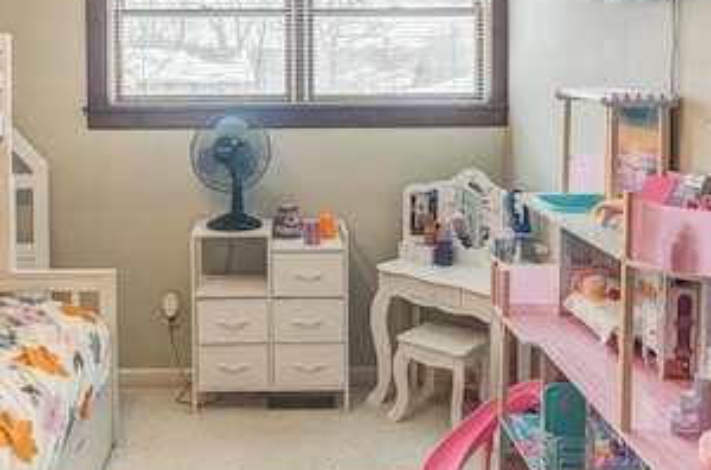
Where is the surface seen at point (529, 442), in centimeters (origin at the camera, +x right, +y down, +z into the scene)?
(45, 54, 295)

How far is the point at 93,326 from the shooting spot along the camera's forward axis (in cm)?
365

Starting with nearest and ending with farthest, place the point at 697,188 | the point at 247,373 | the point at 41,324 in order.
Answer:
the point at 697,188 → the point at 41,324 → the point at 247,373

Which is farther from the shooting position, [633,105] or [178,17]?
[178,17]

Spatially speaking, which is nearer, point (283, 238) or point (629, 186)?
point (629, 186)

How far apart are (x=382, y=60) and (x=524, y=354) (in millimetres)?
1583

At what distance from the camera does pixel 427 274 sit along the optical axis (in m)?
4.34

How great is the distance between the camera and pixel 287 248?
4.40m

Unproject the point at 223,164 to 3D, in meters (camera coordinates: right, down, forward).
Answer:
(-0.52, -0.28, 4.50)

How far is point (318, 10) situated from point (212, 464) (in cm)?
202

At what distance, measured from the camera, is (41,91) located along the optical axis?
15.4ft

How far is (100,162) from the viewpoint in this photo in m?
4.75

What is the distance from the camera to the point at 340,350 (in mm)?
4430

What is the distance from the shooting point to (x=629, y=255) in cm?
217

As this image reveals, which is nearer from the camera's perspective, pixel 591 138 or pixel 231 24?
pixel 591 138

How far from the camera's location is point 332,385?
174 inches

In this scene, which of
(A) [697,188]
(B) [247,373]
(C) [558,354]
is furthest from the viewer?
(B) [247,373]

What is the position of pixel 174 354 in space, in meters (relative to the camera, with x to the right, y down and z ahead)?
(-0.78, 0.52, 4.85)

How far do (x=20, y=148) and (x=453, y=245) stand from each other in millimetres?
1801

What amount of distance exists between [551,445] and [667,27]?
1056mm

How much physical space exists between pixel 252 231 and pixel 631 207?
2.50 metres

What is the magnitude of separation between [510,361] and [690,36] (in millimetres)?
1104

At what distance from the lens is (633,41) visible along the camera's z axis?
10.2 feet
